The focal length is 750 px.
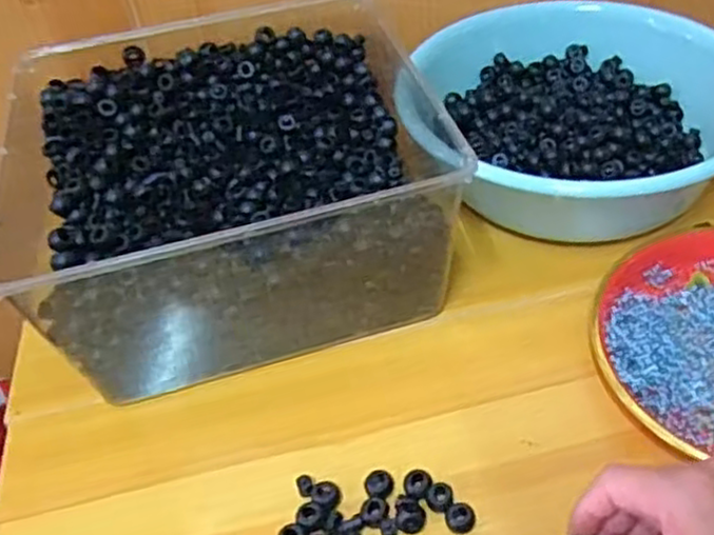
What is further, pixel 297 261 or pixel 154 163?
pixel 154 163

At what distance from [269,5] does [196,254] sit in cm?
23.1

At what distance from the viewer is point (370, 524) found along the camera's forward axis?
449 mm

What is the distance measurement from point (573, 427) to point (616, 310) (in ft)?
0.311

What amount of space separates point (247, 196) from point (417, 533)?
11.37 inches

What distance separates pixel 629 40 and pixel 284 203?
0.353 metres

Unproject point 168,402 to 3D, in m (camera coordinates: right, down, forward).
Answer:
(-0.140, 0.101, 0.582)

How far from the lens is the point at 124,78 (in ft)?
2.006

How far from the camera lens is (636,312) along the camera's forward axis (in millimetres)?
519

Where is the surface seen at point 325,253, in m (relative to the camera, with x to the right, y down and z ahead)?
(-0.019, -0.009, 0.480)

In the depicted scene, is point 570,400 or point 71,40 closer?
point 570,400

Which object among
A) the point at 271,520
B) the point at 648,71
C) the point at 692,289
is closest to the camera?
the point at 271,520

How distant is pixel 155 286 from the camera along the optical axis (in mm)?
512

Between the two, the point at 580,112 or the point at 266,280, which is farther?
the point at 580,112

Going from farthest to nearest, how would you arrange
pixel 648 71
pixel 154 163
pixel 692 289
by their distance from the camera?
pixel 648 71 > pixel 154 163 > pixel 692 289

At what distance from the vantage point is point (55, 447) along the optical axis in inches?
20.94

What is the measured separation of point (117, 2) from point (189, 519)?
1.327ft

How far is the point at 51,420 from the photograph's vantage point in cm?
54.1

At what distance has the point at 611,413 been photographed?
0.485 metres

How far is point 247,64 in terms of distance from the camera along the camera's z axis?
0.627 meters

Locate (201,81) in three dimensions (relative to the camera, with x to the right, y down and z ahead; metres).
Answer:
(-0.124, -0.150, 0.620)

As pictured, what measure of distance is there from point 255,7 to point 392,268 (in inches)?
10.61

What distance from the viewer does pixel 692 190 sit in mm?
583
